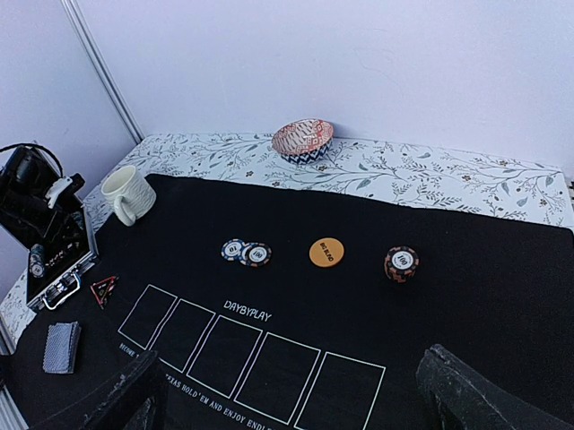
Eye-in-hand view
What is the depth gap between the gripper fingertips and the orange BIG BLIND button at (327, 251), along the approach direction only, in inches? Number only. 11.6
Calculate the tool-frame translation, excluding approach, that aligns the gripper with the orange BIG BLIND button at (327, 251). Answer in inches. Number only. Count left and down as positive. [-2.1, 5.4]
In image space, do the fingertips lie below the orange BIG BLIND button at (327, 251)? yes
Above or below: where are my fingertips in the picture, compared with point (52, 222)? below
